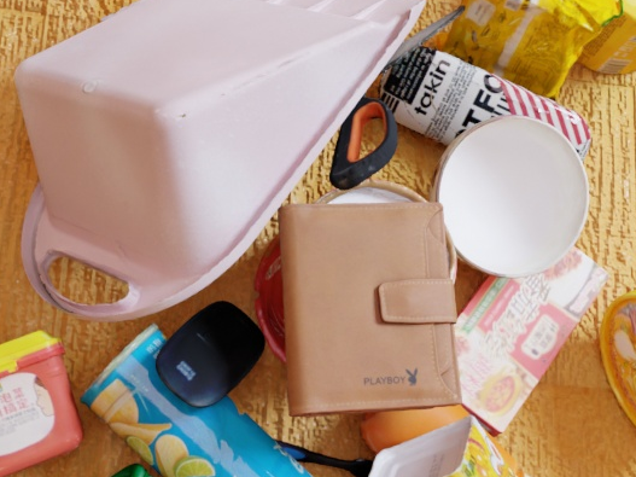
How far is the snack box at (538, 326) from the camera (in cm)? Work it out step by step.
Opposite edges: (580, 249), (468, 409)
Physical span across the view ≈ 14.4 cm
Span in pixels = √((580 − 468)² + (409 − 249)²) = 195 px
Focal length ≈ 1110 px
Depth = focal length × physical span / span in pixels = 1110 × 14.4 / 195 = 82.0 cm
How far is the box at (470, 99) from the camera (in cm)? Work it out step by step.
Opposite edges: (388, 67), (585, 156)
Physical span across the view ≈ 16.5 cm
Span in pixels = √((585 − 388)² + (156 − 67)²) = 216 px
Depth = focal length × physical span / span in pixels = 1110 × 16.5 / 216 = 84.8 cm
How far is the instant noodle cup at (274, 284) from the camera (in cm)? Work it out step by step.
Opposite edges: (262, 332), (449, 240)
Physical span across the view ≈ 14.3 cm
Span in pixels = √((449 − 262)² + (332 − 240)²) = 208 px
Depth = focal length × physical span / span in pixels = 1110 × 14.3 / 208 = 76.3 cm
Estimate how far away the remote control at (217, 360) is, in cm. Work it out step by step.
Opposite edges: (248, 315), (172, 392)
Physical span across the view ≈ 7.1 cm
Span in pixels = √((248 − 172)² + (392 − 315)²) = 108 px
Depth = focal length × physical span / span in pixels = 1110 × 7.1 / 108 = 73.0 cm
